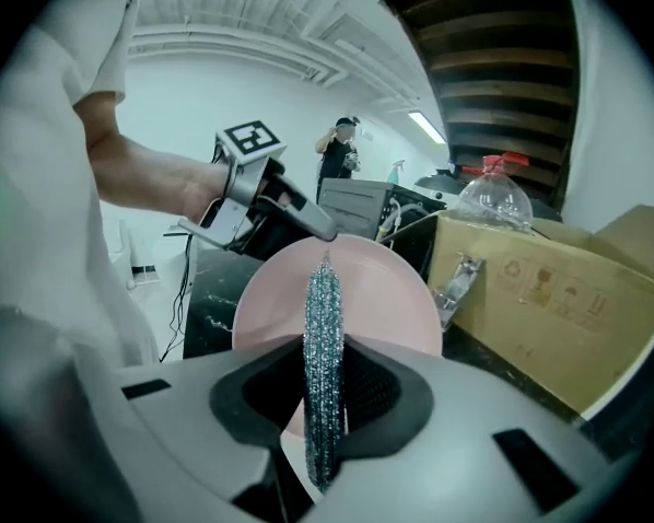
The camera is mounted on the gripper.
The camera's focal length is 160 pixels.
checking depth order, the surface at <202, 349> or the surface at <393, 222> nearer the camera?
A: the surface at <202, 349> B: the surface at <393, 222>
=> A: the surface at <202, 349>
Estimate the distance from the camera to the surface at <294, 151>.
A: 116.4 cm B: 507.2 cm C: 190.1 cm D: 310.6 cm
=> C: 190.1 cm
Which lies at the greater depth: the surface at <296, 192> or the surface at <365, 164>?
A: the surface at <365, 164> B: the surface at <296, 192>
=> A: the surface at <365, 164>
